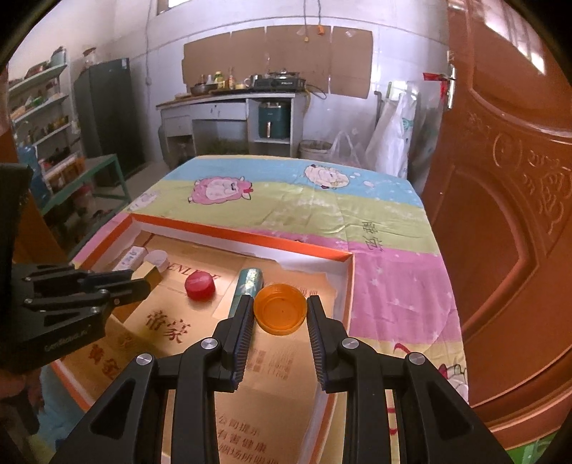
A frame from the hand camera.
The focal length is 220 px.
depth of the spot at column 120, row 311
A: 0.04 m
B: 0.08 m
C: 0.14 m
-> C
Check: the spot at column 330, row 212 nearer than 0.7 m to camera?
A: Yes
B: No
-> A
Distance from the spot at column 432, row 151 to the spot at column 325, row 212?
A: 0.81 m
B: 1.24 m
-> B
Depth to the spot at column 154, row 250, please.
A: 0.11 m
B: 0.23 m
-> B
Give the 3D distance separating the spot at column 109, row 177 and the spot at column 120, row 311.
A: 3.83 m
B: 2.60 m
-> B
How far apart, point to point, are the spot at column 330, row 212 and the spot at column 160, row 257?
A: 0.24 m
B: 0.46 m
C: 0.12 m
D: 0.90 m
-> A
